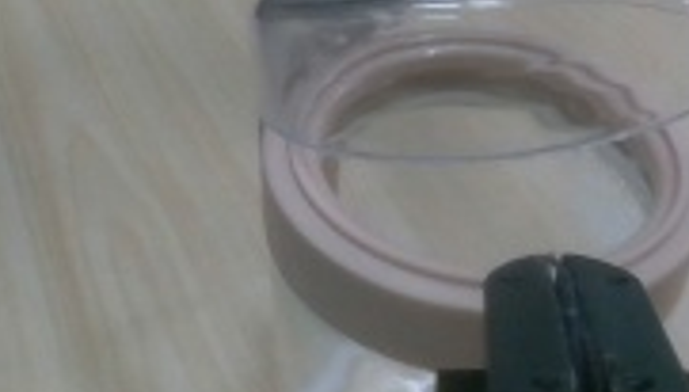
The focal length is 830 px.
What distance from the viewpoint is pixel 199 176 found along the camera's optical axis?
0.281 m

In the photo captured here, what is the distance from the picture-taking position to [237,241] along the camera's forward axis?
0.851 feet

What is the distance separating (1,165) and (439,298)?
212mm

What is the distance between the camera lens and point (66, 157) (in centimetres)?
28.7

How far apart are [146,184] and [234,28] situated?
0.317 feet

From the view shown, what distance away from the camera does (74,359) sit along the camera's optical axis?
22.6cm

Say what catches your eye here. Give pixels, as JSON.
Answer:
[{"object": "pinkish collar ring", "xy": [481, 241]}, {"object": "clear domed lid", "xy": [511, 28]}]

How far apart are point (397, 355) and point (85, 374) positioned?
0.413 ft

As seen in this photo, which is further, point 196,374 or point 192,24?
point 192,24

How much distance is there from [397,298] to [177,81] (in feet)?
0.726

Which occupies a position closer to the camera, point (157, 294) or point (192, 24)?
point (157, 294)

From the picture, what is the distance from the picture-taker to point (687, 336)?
23.0 cm

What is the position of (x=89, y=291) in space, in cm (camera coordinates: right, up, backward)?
(-7.0, -2.7, -24.4)

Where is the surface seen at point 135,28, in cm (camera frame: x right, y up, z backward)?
(-7.9, 6.4, -34.7)

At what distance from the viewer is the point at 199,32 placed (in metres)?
0.345

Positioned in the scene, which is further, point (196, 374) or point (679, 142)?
point (196, 374)

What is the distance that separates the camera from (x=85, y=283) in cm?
24.6

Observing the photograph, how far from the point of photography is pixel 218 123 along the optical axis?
303mm
